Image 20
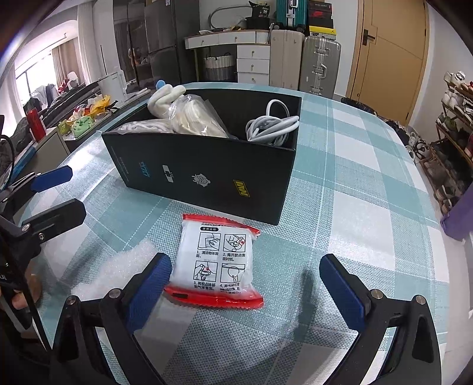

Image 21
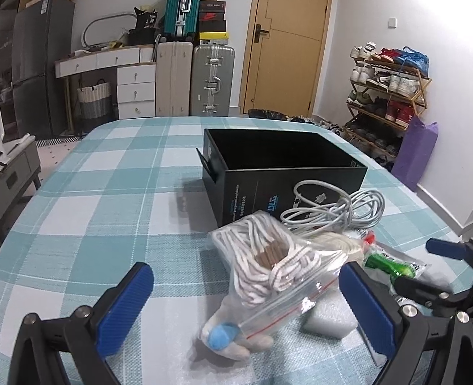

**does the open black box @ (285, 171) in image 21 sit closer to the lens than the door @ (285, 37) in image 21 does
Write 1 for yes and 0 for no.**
1

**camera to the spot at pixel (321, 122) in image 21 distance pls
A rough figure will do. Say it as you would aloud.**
two hundred one centimetres

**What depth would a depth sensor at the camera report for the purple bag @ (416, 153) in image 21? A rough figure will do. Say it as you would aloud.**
one hundred four centimetres

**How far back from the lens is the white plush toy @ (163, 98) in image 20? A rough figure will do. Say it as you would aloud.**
sixteen centimetres

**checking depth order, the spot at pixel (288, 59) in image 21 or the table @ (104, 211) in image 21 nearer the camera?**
the table @ (104, 211) in image 21

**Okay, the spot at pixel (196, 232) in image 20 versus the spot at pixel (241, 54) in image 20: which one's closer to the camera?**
the spot at pixel (196, 232) in image 20

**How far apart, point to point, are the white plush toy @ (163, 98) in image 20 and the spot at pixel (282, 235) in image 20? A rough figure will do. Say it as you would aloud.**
nineteen centimetres

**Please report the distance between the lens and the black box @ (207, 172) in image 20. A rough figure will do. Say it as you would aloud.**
thirteen centimetres

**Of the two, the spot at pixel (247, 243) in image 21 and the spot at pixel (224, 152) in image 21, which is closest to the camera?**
the spot at pixel (247, 243) in image 21

